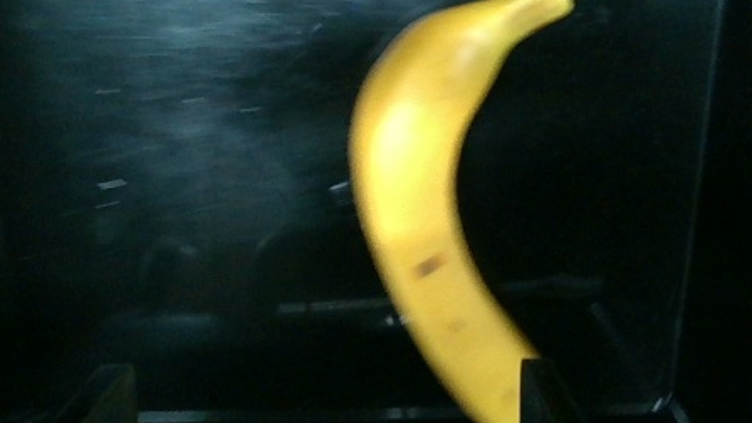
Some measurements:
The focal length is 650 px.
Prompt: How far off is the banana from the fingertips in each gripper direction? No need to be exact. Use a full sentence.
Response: The displacement from the fingertips to the banana in the end-effector frame is 27 mm to the right, 68 mm up and 66 mm forward.

